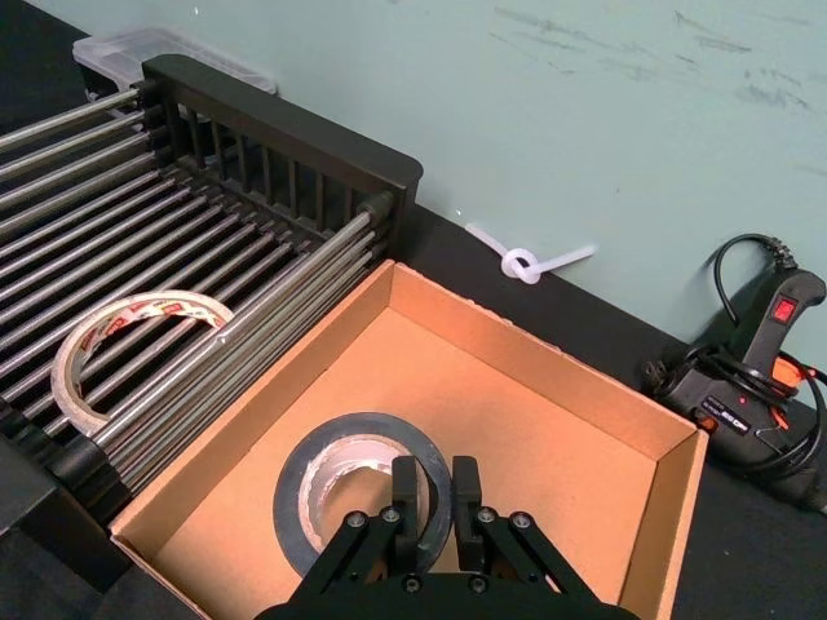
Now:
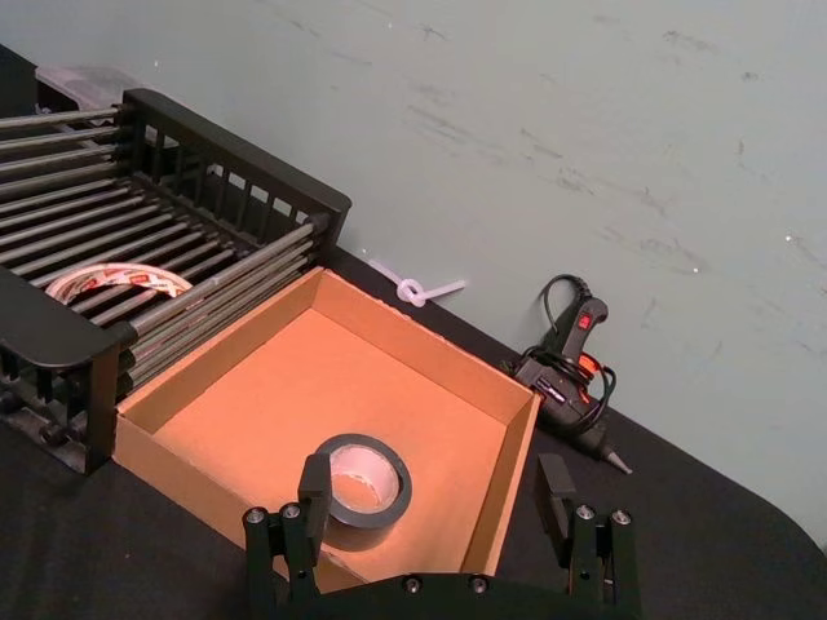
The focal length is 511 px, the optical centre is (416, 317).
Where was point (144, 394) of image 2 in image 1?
[145, 501]
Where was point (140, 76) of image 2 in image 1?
[182, 31]
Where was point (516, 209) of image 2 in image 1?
[667, 144]
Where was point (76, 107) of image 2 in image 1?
[115, 88]
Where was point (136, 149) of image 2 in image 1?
[172, 131]
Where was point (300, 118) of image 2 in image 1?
[358, 51]
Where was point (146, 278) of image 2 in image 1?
[179, 306]
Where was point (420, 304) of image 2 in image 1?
[533, 279]
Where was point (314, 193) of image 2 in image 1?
[373, 165]
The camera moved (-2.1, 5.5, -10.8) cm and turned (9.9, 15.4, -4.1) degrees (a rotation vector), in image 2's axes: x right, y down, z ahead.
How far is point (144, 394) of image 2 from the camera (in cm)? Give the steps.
Same point in image 1: (145, 501)
Lens distortion: small
Without the rotation = (145, 501) rotated by (-9.9, -15.4, 4.1) degrees = (-129, 634)
Disparity in x = -129 − 144 = -273 px
Pixels from centre = -129 − 416 = -545 px
Depth = (focal length × move right − pixels from centre × move ahead) ÷ disparity = (511 × (-2.1) − (-545) × (-10.8)) ÷ (-273) = (-1073.1 − 5886) ÷ (-273) = -6959.1 ÷ (-273) = 25.5 cm
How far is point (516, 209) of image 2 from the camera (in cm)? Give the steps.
Same point in image 1: (667, 144)
Lens distortion: small
Without the rotation = (667, 144) rotated by (-9.9, -15.4, 4.1) degrees = (514, 260)
Disparity in y = 260 − 209 = 51 px
Pixels from centre = 260 − 317 = -57 px
Depth = (focal length × move down − pixels from centre × move ahead) ÷ disparity = (511 × 5.5 − (-57) × (-10.8)) ÷ 51 = (2810.5 − 615.6) ÷ 51 = 2194.9 ÷ 51 = 43.0 cm
